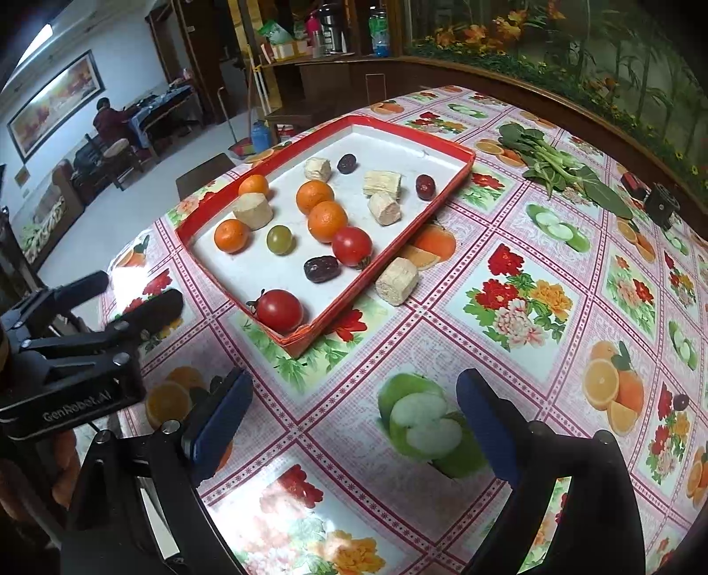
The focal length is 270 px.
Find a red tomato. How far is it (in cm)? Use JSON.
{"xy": [352, 246], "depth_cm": 20.5}
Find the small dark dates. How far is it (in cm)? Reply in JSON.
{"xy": [321, 268], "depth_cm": 20.8}
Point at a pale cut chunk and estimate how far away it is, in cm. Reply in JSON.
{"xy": [397, 281], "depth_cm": 18.8}
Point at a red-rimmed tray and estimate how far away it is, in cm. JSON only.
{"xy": [401, 241], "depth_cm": 20.3}
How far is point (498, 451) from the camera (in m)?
0.069
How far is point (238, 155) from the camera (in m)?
1.928
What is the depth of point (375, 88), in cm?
115.4
